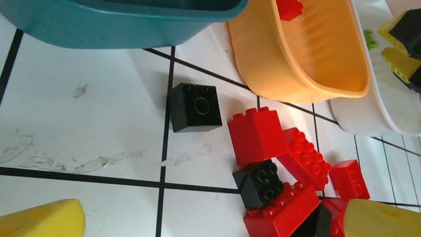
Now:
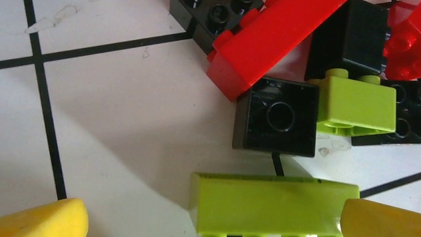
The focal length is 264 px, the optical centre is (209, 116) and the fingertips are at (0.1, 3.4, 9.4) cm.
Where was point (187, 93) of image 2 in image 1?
[232, 229]
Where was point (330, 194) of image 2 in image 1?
out of view
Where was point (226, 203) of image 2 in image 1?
out of view
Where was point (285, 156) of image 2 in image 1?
out of view
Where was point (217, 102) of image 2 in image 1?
out of view
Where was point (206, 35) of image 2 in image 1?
[256, 201]
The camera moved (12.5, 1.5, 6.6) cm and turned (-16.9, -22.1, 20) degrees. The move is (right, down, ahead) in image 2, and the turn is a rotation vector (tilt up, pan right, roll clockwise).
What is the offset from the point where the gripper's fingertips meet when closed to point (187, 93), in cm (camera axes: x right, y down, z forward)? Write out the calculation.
Same point in image 1: (232, 229)
Lens distortion: small
With the camera's turn undone = (232, 229) rotated by (16.9, 22.1, -20) degrees = (364, 121)
Disparity in x = 364 - 187 = 177 px
Pixels from centre = 364 - 209 = 155 px
Depth = (focal length * move right - pixels from centre * move ahead) / disparity = (264 * 12.5 - 155 * 6.6) / 177 = (3300 - 1023) / 177 = 2277 / 177 = 12.9 cm
Right of the camera = (x - centre x) * depth / focal length = (187 - 209) * 12.9 / 264 = -1.1 cm
Down from the camera = (y - centre y) * depth / focal length = (93 - 116) * 12.9 / 264 = -1.1 cm
Offset = (right, down, depth) - fingertips = (-1.1, -1.1, 12.9) - (0.1, 3.4, 9.4) = (-1.2, -4.5, 3.5) cm
Would closing now pinch that exact spot? no
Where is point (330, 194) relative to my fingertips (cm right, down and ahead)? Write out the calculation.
Same point in image 1: out of view, so can't triangulate
Estimated depth: about 10.5 cm
Right of the camera = (x - centre x) * depth / focal length = (330 - 209) * 10.5 / 264 = 4.8 cm
Down from the camera = (y - centre y) * depth / focal length = (194 - 116) * 10.5 / 264 = 3.1 cm
Offset = (right, down, depth) - fingertips = (4.8, 3.1, 10.5) - (0.1, 3.4, 9.4) = (4.7, -0.3, 1.1) cm
Would closing now pinch that exact spot? maybe
